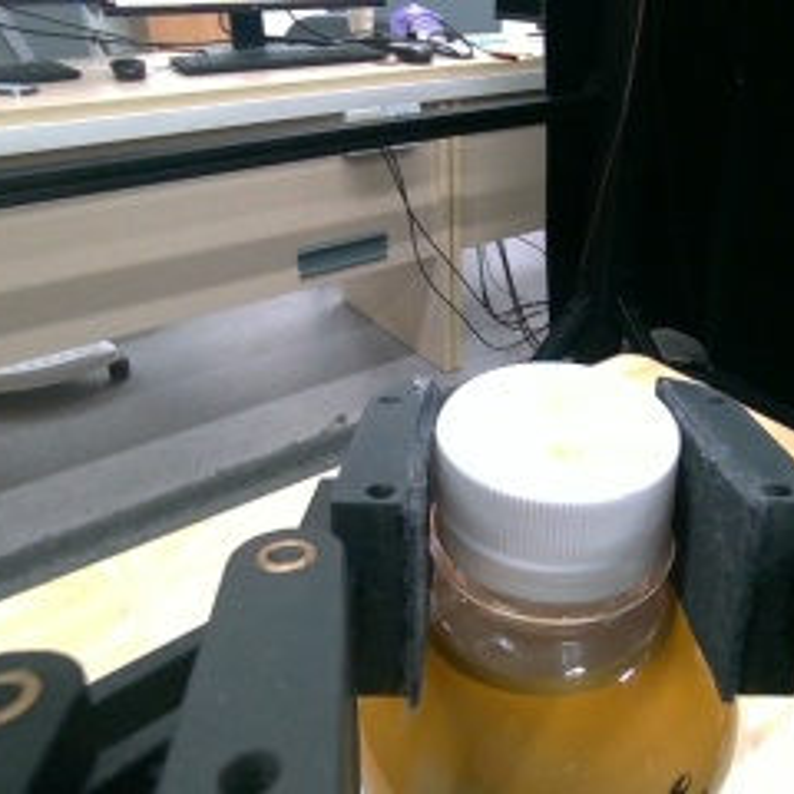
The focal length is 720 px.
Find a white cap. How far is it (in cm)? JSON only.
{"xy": [554, 435], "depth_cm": 8.7}
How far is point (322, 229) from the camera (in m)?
1.50
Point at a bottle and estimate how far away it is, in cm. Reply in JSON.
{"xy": [570, 703], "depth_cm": 8.1}
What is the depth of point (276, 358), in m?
1.92
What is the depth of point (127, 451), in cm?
157.2
